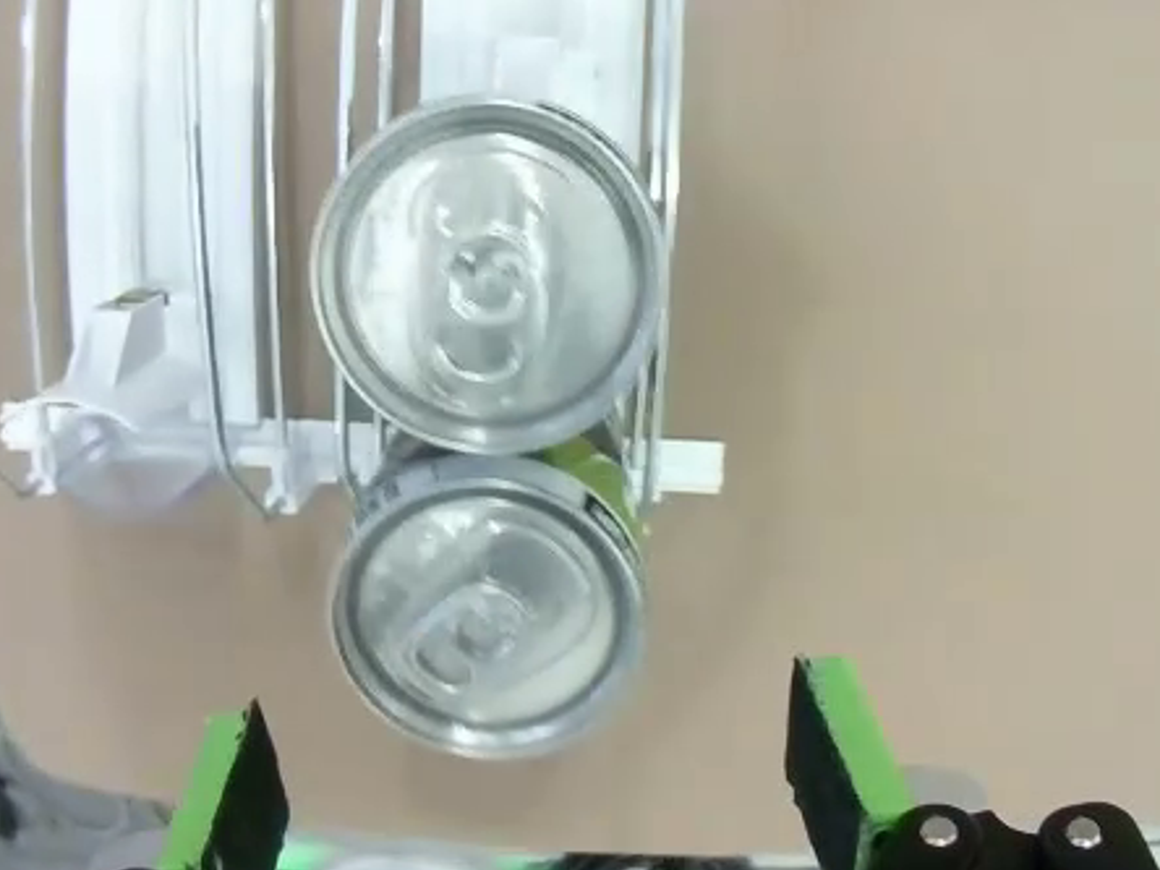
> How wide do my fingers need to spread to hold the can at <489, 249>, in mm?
55 mm
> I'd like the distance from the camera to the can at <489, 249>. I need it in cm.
14.2 cm
